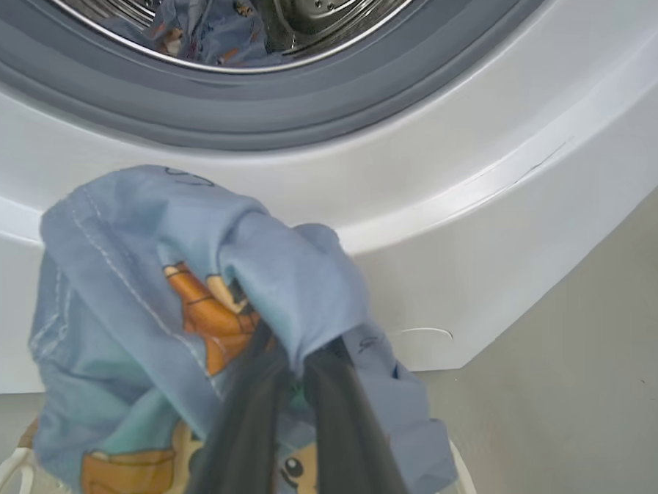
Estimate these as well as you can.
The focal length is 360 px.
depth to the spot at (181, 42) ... 0.30 m.
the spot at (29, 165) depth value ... 0.17 m.
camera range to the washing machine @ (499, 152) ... 0.21 m.
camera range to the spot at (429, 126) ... 0.20 m.
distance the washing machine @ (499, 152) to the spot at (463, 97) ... 0.05 m.
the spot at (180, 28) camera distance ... 0.30 m.
